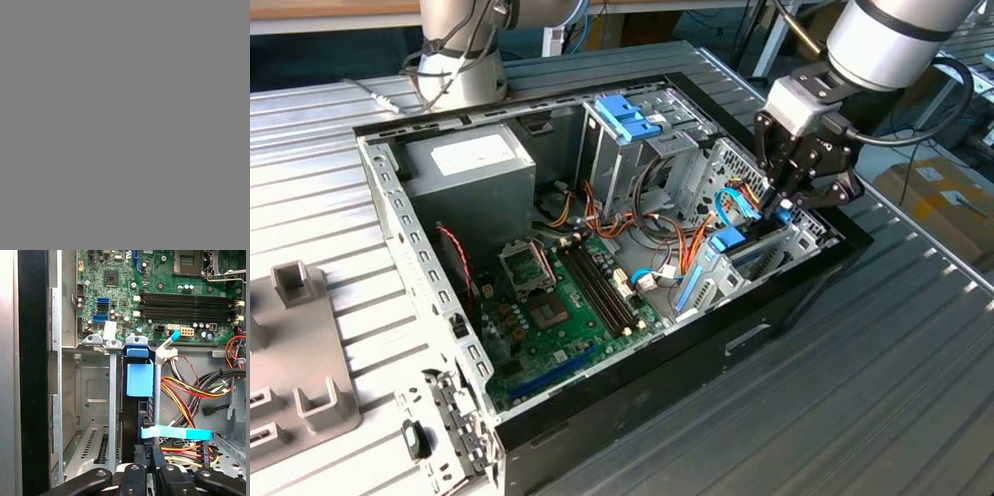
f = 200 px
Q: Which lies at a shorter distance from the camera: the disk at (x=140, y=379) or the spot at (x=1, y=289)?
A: the disk at (x=140, y=379)
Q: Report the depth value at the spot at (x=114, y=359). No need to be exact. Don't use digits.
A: one hundred sixty-five millimetres
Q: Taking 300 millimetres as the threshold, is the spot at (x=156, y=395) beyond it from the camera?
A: no
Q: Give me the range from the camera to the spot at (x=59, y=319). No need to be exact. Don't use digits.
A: one hundred fifty millimetres
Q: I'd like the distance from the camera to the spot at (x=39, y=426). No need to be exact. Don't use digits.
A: one hundred forty-eight millimetres
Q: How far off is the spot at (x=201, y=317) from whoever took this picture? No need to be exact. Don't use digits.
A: two hundred ninety-six millimetres
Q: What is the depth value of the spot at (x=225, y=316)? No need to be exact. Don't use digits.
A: two hundred ninety-five millimetres
